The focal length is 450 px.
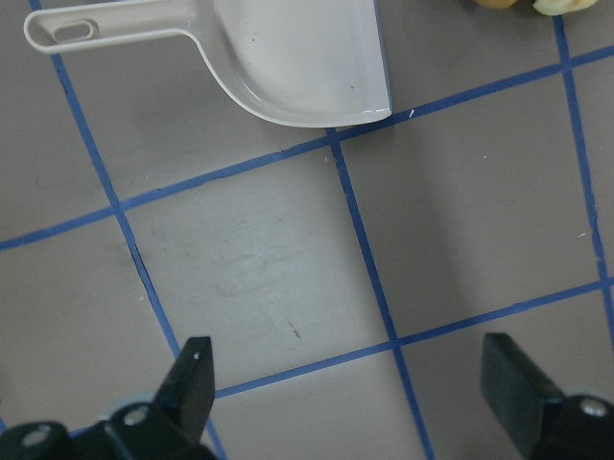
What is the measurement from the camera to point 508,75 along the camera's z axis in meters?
0.44

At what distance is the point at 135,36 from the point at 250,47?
0.11 metres

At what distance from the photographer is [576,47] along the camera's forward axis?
1.433 feet

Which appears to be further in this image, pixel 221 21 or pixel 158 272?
pixel 158 272

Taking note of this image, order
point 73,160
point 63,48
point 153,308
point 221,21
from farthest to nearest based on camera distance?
point 153,308
point 73,160
point 221,21
point 63,48

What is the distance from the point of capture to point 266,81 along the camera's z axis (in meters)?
0.44

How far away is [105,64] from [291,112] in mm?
188

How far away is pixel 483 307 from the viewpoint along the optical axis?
498 millimetres

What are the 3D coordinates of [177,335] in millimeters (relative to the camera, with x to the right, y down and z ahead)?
(-155, 121, 506)

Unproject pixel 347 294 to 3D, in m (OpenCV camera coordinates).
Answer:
(0.036, 0.073, 0.495)

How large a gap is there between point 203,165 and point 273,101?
0.319 ft

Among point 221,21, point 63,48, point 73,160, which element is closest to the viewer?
point 63,48

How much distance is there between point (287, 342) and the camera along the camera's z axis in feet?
1.67

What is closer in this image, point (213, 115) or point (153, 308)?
point (213, 115)

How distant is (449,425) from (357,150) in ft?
1.12

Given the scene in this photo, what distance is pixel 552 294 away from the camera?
1.621 ft

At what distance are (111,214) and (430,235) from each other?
33.9cm

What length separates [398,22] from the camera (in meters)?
0.43

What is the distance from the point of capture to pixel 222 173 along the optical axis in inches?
18.29

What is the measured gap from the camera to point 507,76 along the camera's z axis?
0.44m

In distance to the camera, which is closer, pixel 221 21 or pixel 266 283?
pixel 221 21

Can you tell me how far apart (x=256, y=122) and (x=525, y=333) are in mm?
376

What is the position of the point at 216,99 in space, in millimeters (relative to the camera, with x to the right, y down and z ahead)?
(-98, -129, 448)
